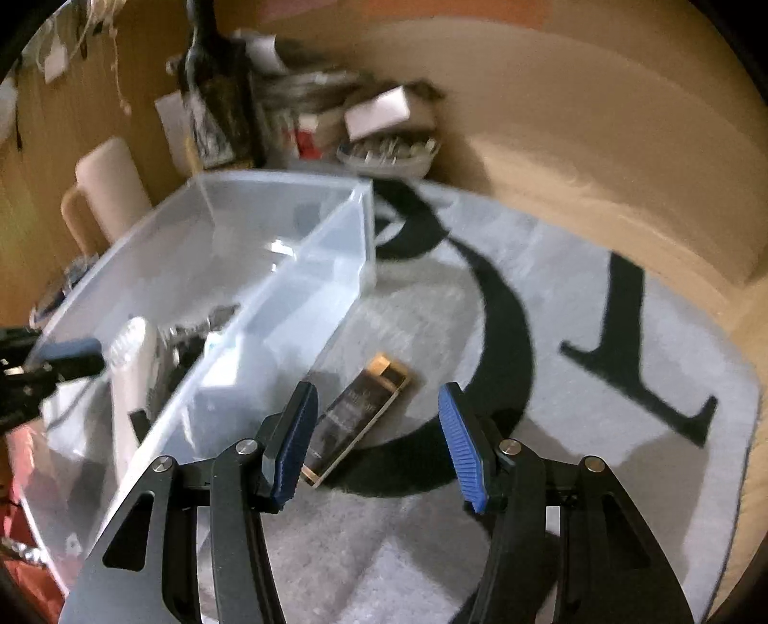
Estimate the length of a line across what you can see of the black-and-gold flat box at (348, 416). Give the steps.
Real size ≈ 2.3 cm
Edge pixels: (332, 402), (366, 433)
Size in the image = √((366 - 332)² + (433 - 402)²) = 46 px
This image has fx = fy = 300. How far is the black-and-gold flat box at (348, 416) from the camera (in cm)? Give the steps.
Depth = focal length · real size / size in the image = 300 · 2.3 / 46 = 15.0 cm
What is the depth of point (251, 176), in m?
0.174
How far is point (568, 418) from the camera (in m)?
0.138
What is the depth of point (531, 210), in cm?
29.2
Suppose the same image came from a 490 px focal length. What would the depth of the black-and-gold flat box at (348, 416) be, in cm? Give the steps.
Depth = focal length · real size / size in the image = 490 · 2.3 / 46 = 24.5 cm
